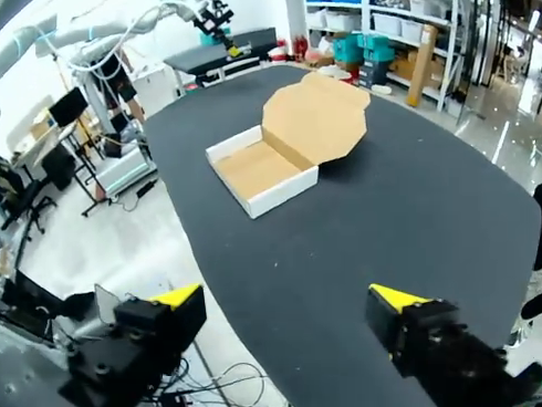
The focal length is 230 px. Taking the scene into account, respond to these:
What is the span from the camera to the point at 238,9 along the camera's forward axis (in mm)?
2480

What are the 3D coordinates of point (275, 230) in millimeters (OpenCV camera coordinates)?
(8, 44, 374)

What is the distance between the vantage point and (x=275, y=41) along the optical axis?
1401 millimetres

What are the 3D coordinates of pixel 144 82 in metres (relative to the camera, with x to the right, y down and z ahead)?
(-1.571, -1.457, 2.240)

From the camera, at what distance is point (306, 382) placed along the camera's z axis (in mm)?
220

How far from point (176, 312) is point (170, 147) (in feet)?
2.00

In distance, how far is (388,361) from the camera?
0.22 m

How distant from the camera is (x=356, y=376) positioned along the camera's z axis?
0.21m

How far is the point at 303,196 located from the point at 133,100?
2.43 meters

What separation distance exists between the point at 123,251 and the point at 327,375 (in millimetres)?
1532

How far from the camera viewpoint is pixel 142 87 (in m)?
2.27

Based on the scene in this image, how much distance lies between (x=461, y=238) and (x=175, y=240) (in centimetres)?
139.0

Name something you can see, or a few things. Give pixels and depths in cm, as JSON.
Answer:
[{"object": "box", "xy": [266, 167], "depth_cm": 47.5}]

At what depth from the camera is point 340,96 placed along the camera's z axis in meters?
0.42

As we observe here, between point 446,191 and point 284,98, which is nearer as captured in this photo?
point 446,191

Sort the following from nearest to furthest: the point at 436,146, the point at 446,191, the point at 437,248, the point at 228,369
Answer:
the point at 437,248
the point at 446,191
the point at 436,146
the point at 228,369

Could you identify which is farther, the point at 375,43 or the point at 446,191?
the point at 375,43

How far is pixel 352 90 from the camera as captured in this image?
0.40 meters
